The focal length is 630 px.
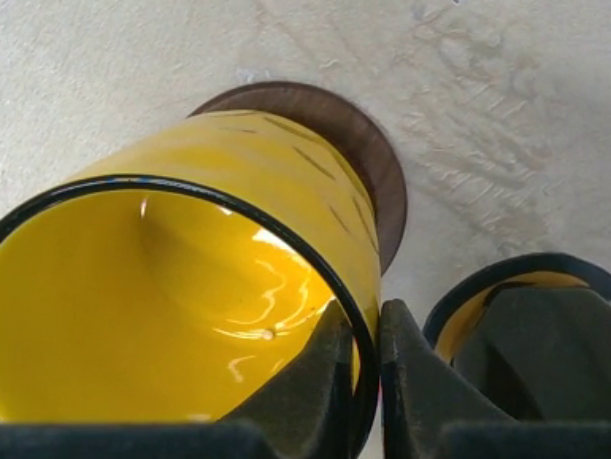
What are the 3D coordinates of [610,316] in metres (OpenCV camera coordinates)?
(0.094, 0.027, 0.182)

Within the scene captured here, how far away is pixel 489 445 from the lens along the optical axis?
1.28 inches

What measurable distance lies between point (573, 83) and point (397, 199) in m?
0.075

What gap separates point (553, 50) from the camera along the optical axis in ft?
0.690

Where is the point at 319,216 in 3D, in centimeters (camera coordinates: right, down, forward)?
(0.3, -0.3, 13.7)

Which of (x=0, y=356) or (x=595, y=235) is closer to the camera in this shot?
(x=0, y=356)

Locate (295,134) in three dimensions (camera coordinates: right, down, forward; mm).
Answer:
(-3, -29, 191)

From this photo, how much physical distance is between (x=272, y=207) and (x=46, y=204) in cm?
4.2

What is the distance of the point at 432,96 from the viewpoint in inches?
8.51

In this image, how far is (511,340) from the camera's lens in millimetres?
189

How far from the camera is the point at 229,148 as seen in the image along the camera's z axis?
0.481 ft

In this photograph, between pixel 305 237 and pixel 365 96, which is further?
pixel 365 96

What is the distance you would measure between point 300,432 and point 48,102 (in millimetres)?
181

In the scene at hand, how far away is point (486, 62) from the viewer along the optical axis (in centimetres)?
21.2

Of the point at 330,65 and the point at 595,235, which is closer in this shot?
the point at 330,65

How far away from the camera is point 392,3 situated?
0.206 metres

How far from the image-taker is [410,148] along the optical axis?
223 mm

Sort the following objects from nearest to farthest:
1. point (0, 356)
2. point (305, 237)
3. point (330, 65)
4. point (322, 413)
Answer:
point (322, 413) < point (305, 237) < point (0, 356) < point (330, 65)

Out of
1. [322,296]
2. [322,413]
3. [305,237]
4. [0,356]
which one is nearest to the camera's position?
[322,413]

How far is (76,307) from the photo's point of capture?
166 mm

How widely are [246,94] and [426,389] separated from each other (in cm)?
14.6

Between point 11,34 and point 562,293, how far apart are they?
19.9 cm
